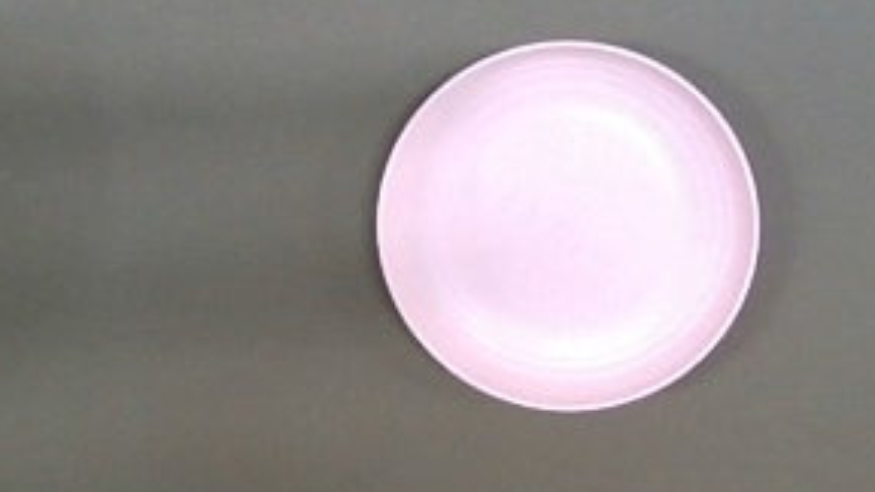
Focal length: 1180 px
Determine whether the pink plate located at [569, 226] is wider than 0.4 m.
nope
